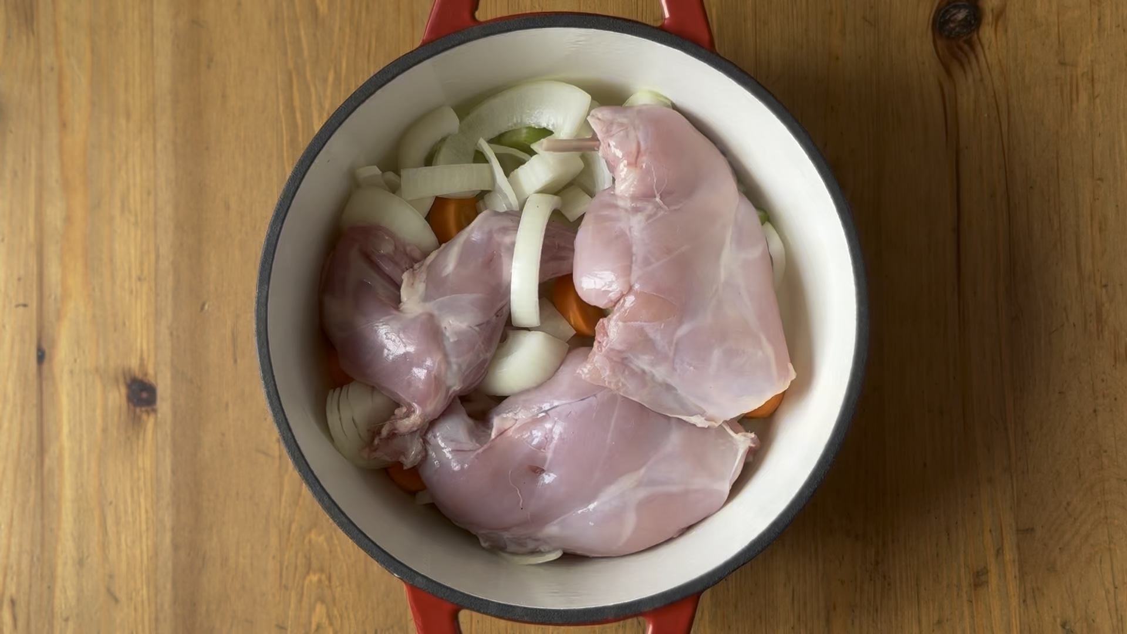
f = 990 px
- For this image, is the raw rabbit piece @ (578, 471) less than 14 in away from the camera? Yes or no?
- No
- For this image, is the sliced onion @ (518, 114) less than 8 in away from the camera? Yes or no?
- No
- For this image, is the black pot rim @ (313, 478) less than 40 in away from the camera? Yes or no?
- Yes
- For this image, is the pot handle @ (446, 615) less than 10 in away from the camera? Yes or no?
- No
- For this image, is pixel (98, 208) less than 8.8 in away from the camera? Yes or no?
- No
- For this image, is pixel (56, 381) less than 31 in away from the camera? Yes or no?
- Yes
